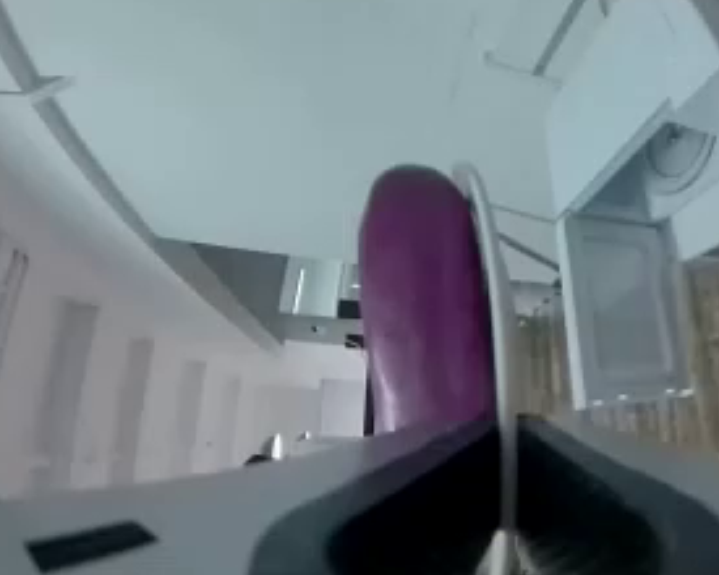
**Question:** Tell me which of the point at [474, 283] and the point at [210, 189] sits nearer to the lens.
**Answer:** point at [474, 283]

**Question:** Distance from the point at [678, 3] to the point at [210, 189]? Report lengths in m. Just the number.
**Answer:** 1.49

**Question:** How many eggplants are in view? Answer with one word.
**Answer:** One

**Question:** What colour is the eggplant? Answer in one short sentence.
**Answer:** The eggplant is purple.

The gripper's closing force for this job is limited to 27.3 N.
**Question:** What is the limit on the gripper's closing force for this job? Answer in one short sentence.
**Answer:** The closing force is limited to 27.3 N.

**Question:** Length of the straight line joining the point at [294, 176] and the eggplant at [419, 301]? Report lengths in m. Just the number.
**Answer:** 1.25

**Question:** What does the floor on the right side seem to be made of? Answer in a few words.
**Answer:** Wood or wood-look planks

**Question:** Given the eggplant at [419, 301] and the point at [631, 150], return the one farther from the camera.
**Answer:** point at [631, 150]

